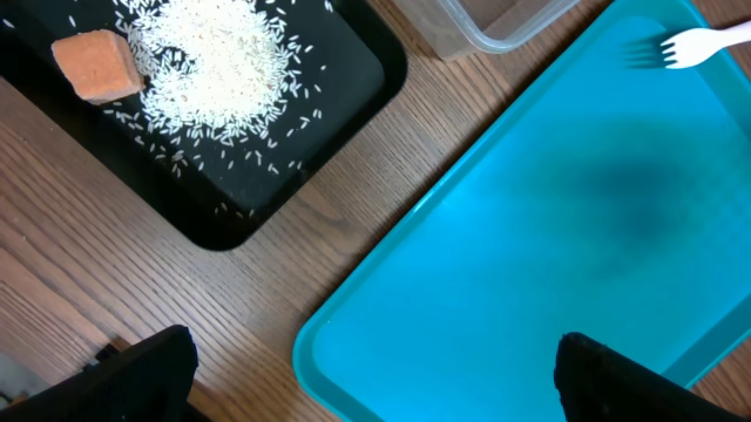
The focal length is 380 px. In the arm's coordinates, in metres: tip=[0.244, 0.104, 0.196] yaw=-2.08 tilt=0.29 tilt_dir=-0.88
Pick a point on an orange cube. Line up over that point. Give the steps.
Orange cube: pixel (92, 54)
Going straight down, the gripper lands at: (347, 207)
Error right in the image ≈ -0.157 m
Error up in the image ≈ 0.103 m
Image right, in the arm's axes = (cos(yaw), sin(yaw)) = (cos(-2.08), sin(-2.08)) = (-0.487, -0.873)
Image up, in the arm's axes = (-sin(yaw), cos(yaw)) = (0.873, -0.487)
Move = error right · image right + error up · image up = -0.157 · (-0.487, -0.873) + 0.103 · (0.873, -0.487) = (0.166, 0.087) m
Target = tip + move = (0.244, 0.104) + (0.166, 0.087) = (0.410, 0.191) m
Length of the move = √(0.166² + 0.087²) = 0.187 m
Lined up before moving (within 0.02 m)? 0.187 ≥ 0.02, so no
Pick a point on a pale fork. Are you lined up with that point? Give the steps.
Pale fork: pixel (697, 42)
Going straight down, the gripper lands at: (347, 207)
Error right in the image ≈ 0.251 m
Error up in the image ≈ 0.122 m
Image right, in the arm's axes = (cos(yaw), sin(yaw)) = (cos(-2.08), sin(-2.08)) = (-0.487, -0.873)
Image up, in the arm's axes = (-sin(yaw), cos(yaw)) = (0.873, -0.487)
Move = error right · image right + error up · image up = 0.251 · (-0.487, -0.873) + 0.122 · (0.873, -0.487) = (-0.016, -0.279) m
Target = tip + move = (0.244, 0.104) + (-0.016, -0.279) = (0.228, -0.175) m
Length of the move = √((-0.016)² + (-0.279)²) = 0.279 m
Lined up (within 0.02 m)? 0.279 ≥ 0.02, so no
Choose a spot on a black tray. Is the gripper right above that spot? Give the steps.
Black tray: pixel (358, 48)
Going straight down, the gripper lands at: (347, 207)
Error right in the image ≈ 0.009 m
Error up in the image ≈ 0.115 m
Image right, in the arm's axes = (cos(yaw), sin(yaw)) = (cos(-2.08), sin(-2.08)) = (-0.487, -0.873)
Image up, in the arm's axes = (-sin(yaw), cos(yaw)) = (0.873, -0.487)
Move = error right · image right + error up · image up = 0.009 · (-0.487, -0.873) + 0.115 · (0.873, -0.487) = (0.096, -0.064) m
Target = tip + move = (0.244, 0.104) + (0.096, -0.064) = (0.340, 0.040) m
Length of the move = √(0.096² + (-0.064)²) = 0.115 m
Lined up (within 0.02 m)? 0.115 ≥ 0.02, so no
